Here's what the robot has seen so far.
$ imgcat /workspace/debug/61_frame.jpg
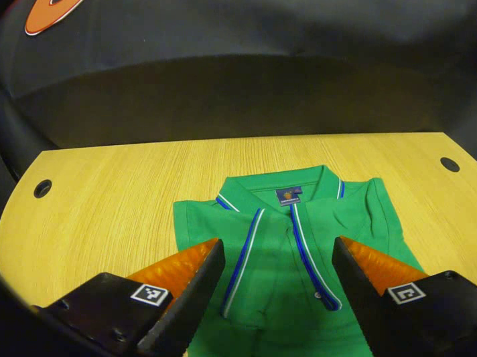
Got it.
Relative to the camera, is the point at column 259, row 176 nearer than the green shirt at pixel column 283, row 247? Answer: no
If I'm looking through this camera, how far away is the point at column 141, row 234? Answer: 9.7 inches
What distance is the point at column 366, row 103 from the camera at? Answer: 12.1 inches
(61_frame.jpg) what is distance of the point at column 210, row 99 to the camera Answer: 12.1 inches
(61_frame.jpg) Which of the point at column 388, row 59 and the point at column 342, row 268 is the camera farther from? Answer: the point at column 388, row 59
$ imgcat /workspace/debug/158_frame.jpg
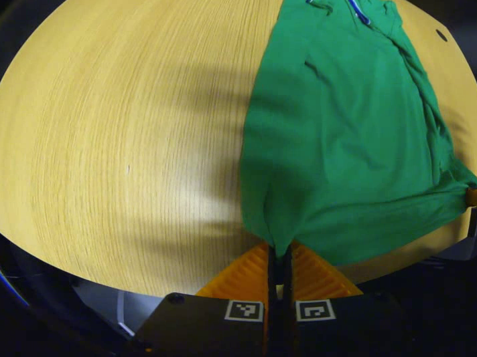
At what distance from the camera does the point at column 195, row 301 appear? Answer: 3.2 inches
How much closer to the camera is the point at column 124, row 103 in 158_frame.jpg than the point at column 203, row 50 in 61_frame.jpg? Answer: 2.9 inches
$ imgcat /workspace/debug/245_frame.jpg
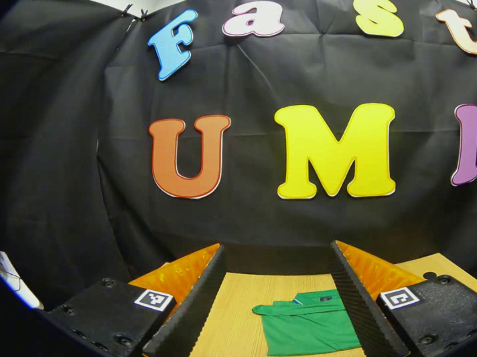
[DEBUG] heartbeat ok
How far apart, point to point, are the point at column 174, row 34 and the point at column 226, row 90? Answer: 13.6 inches
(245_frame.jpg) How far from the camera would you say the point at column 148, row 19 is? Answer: 21.7 inches
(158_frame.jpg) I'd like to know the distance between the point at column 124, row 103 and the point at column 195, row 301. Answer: 7.2 inches
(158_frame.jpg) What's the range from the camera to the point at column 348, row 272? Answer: 7.8 inches
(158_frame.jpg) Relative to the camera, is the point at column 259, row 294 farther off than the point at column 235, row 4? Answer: no
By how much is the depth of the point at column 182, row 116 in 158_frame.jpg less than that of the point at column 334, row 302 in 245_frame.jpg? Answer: 11.8 inches
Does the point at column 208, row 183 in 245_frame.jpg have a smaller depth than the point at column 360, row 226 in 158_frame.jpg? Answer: no
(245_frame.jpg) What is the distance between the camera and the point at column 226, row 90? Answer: 19.5 inches
